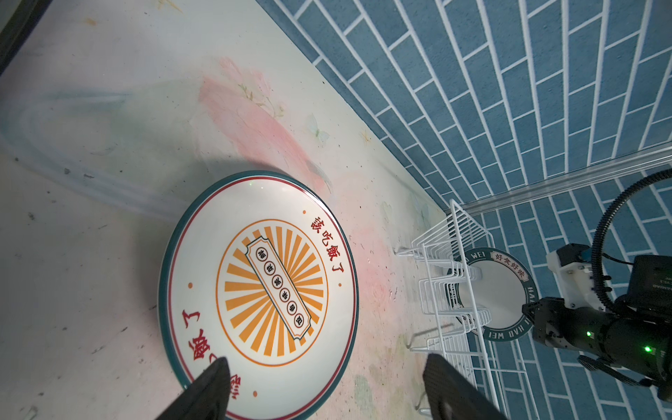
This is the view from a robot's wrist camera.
Estimate how far the round sunburst plate @ (261,291) sits to the left or right of the gripper tips. I need it in m. Just the number. Use signs: + is left. Answer: 0.057
How far forward of the tool tip is the round sunburst plate @ (261,291), along the tool axis (m)? Just the number. Answer: 0.107
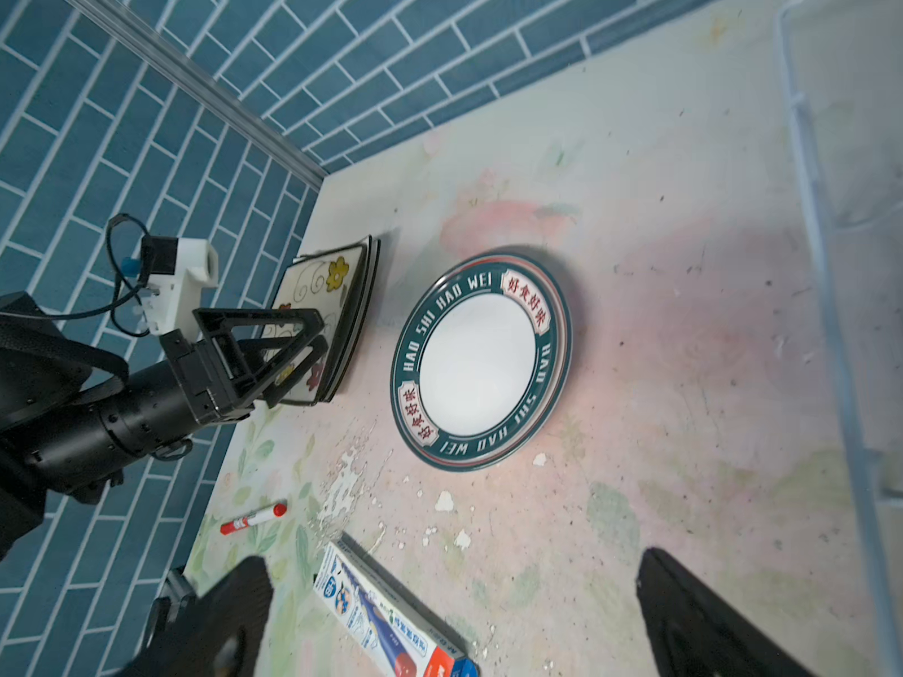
Estimate how far the round white plate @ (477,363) sits to the left or right of the gripper tips. I need it in m. Just the number. Positive means left. Answer: -0.034
How far forward of the tool tip is the toothpaste box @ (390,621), along the tool axis (m)? Just the number. Answer: 0.138
